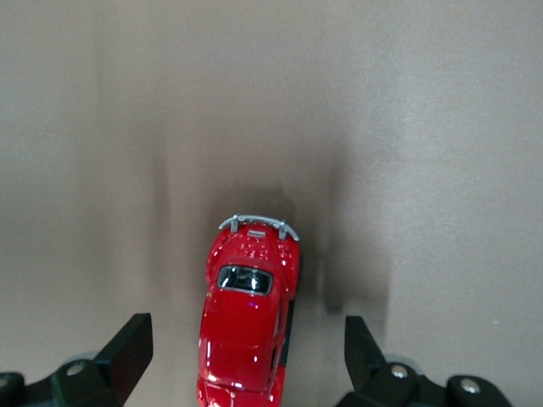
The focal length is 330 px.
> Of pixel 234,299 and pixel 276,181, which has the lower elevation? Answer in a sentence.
It's pixel 276,181.
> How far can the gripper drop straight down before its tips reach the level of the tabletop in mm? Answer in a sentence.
The drop is 15 mm.
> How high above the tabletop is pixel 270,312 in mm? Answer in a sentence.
It's 35 mm up.
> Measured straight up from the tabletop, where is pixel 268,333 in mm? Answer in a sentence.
It's 37 mm up.
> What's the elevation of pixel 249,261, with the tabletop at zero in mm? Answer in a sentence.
It's 26 mm up.
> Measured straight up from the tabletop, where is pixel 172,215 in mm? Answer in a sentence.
It's 0 mm up.
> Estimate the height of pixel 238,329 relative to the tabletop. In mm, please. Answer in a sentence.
Its height is 40 mm.
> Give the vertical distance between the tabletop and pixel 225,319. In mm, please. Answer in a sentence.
Its height is 39 mm.
